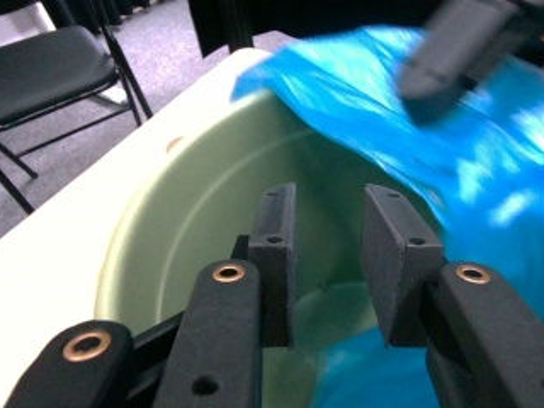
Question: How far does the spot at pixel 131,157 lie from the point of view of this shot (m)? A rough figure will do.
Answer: 0.48 m

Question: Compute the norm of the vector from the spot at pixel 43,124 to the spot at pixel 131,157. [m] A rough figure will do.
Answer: 1.35 m

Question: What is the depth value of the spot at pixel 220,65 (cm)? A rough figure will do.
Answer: 60 cm

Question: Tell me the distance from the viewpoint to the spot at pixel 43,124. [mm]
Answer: 1561 mm

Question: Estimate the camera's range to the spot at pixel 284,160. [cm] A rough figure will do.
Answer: 21 cm

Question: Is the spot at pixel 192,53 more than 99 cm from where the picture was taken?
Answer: yes

